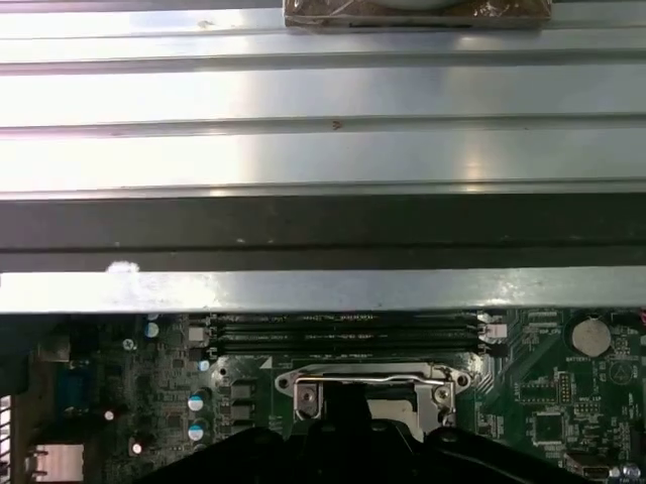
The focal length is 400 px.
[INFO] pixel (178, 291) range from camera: 2.5 inches
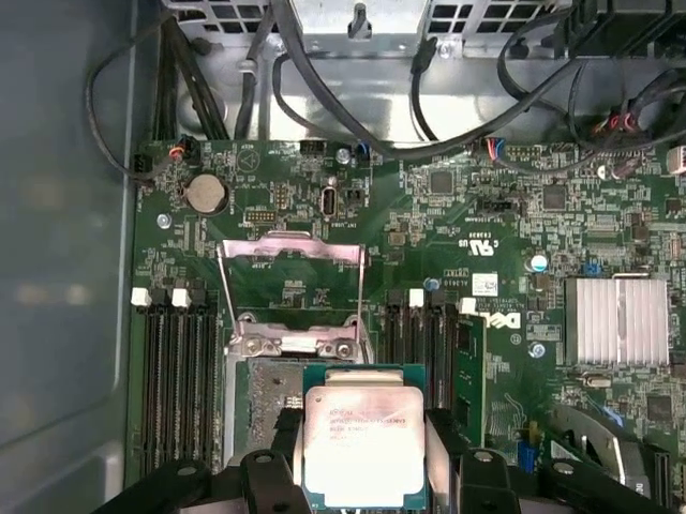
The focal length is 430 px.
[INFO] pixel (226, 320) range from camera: 8.7 inches
